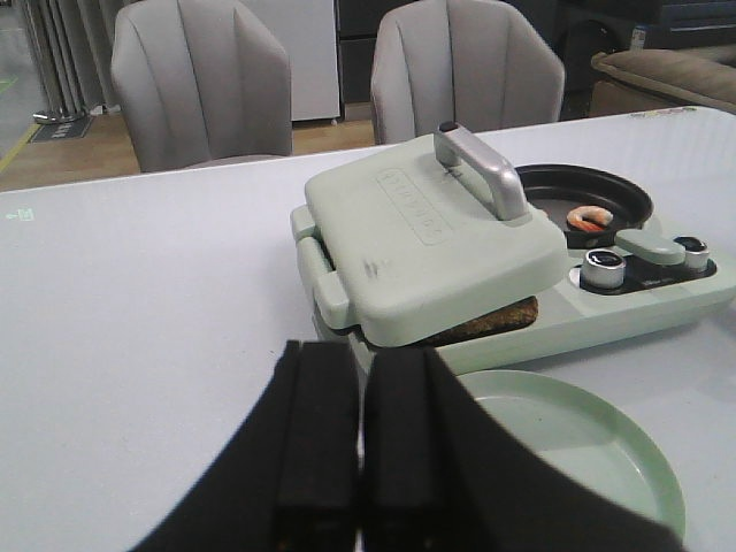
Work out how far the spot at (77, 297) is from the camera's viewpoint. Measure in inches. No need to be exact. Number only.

23

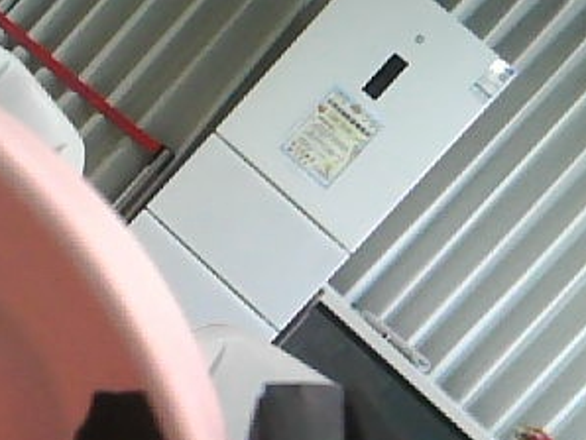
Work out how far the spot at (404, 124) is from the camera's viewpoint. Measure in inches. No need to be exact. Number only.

116

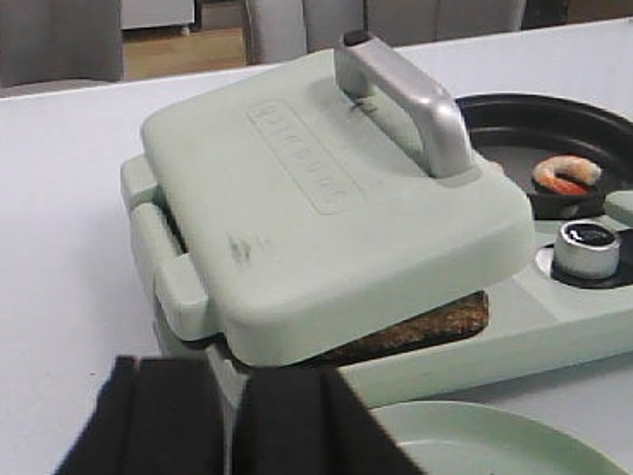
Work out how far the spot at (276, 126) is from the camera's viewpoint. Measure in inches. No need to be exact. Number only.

21

